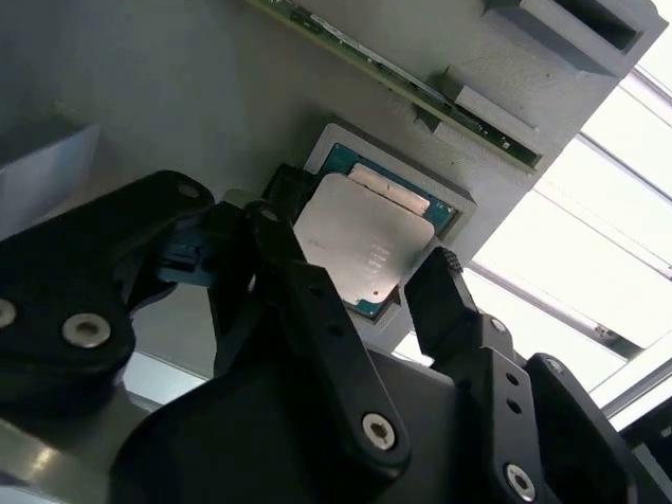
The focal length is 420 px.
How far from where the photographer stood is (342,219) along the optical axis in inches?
5.51

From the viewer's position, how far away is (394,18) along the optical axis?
0.122 metres

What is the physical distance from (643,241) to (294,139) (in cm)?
14.4

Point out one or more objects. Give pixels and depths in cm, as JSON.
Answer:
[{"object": "cpu", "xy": [363, 245], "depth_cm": 14.4}, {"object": "long green memory stick", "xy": [422, 94], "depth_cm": 11.6}]

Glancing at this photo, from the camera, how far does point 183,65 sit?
13.0 cm

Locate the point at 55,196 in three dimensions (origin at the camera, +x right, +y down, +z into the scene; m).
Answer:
(-0.094, -0.019, 0.139)

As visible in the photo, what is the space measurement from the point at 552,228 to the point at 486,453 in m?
0.118

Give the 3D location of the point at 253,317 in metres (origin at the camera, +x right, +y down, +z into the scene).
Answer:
(-0.019, 0.015, 0.095)

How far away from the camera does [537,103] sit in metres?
0.133

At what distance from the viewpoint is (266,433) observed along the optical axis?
0.215ft

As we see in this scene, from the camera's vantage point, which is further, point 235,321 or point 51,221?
point 235,321

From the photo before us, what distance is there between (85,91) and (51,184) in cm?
3.2

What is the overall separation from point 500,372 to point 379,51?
9.7 cm

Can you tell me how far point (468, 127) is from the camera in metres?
0.115

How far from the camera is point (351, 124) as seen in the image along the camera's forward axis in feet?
0.453

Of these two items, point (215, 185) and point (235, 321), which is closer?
point (235, 321)

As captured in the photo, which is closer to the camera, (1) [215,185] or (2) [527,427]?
(2) [527,427]

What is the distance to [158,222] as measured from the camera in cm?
8.9
